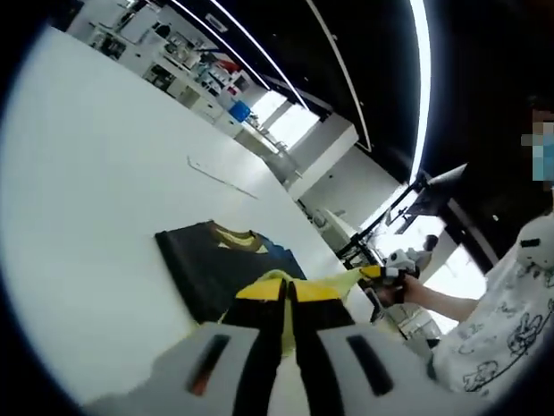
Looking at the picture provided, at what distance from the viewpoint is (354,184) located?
5040 millimetres

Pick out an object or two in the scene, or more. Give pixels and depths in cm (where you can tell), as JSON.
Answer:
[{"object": "smooth white table", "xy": [91, 197]}, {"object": "garment", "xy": [228, 264], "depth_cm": 28.2}]

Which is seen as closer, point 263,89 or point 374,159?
point 374,159

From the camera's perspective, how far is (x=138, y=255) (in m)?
0.173

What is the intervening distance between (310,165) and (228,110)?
8.371ft

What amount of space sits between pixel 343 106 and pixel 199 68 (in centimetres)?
421.5

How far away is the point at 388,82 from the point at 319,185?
143.11 inches

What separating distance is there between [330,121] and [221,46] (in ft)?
15.199

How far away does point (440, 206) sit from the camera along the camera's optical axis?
68.8 centimetres

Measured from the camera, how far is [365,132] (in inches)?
162.08

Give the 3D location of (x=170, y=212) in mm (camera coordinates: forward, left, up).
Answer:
(272, 173, -8)

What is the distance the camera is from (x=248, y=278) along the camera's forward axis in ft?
0.957

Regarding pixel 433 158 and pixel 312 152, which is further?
pixel 312 152

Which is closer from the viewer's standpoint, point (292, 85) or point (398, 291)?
point (398, 291)

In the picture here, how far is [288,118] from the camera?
5942 millimetres

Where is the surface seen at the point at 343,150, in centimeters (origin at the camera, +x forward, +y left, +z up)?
(468.8, -177.5, 152.9)

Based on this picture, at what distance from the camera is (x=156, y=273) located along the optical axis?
0.178 meters

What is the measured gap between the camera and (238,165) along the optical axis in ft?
2.518
